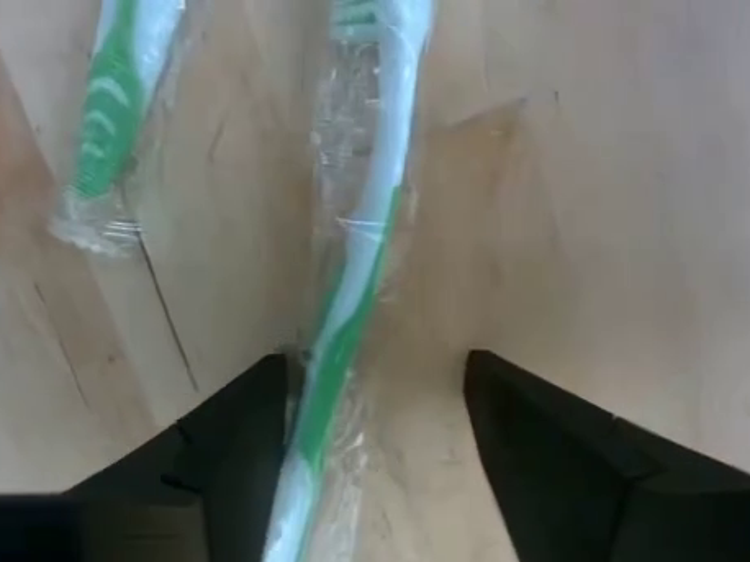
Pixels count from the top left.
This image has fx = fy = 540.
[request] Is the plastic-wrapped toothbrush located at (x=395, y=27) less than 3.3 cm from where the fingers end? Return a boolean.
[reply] False
